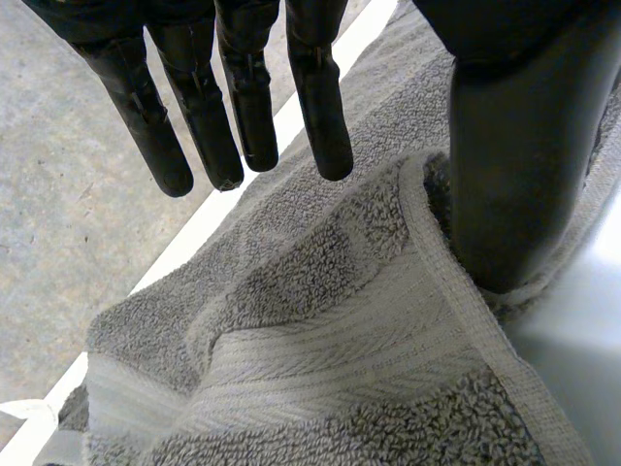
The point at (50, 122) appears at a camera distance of 54.0 centimeters.
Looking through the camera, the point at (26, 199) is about 52.6 centimeters away.
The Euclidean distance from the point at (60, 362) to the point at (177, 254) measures 22.6 centimeters.
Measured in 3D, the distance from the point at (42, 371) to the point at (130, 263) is 18.9 centimeters.
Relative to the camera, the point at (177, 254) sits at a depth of 57.3 centimeters.
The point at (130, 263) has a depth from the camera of 59.6 centimeters.
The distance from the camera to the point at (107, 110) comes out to 57.7 centimeters.
